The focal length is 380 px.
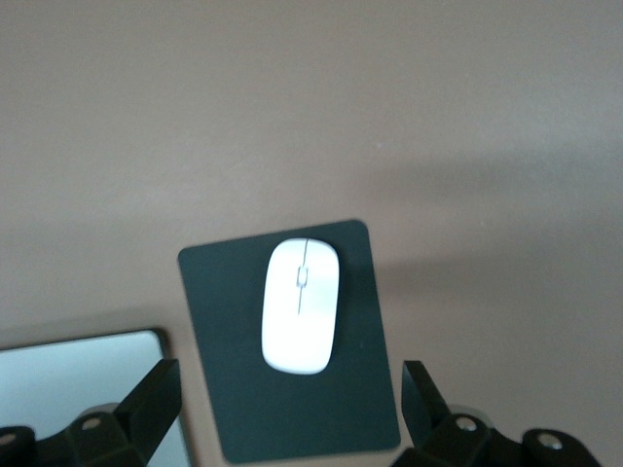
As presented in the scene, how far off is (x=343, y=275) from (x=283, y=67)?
0.174 meters

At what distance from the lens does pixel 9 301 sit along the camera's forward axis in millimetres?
342

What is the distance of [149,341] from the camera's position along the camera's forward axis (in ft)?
1.068

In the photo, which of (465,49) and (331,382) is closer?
(465,49)

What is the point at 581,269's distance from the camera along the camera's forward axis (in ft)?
0.982

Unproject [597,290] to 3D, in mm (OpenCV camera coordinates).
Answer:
(227, 42, 301)

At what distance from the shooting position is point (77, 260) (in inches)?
13.04

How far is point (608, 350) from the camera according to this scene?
306 mm

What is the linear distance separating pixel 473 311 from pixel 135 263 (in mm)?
290

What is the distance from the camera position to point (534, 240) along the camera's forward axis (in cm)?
29.9

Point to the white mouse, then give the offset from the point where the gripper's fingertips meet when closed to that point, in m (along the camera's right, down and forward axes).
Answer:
(300, 306), offset (-0.001, -0.008, 0.134)

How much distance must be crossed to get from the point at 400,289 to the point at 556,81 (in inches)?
7.82

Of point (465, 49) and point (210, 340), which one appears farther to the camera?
point (210, 340)

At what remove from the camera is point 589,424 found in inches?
12.43

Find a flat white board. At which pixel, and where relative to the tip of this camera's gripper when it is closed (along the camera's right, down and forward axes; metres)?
[79,384], offset (-0.202, 0.071, 0.174)

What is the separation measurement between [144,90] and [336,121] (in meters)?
0.159

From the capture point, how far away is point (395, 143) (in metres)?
0.298

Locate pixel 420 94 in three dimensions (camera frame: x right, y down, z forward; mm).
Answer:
(82, -111, 292)

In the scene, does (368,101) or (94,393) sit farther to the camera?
(94,393)
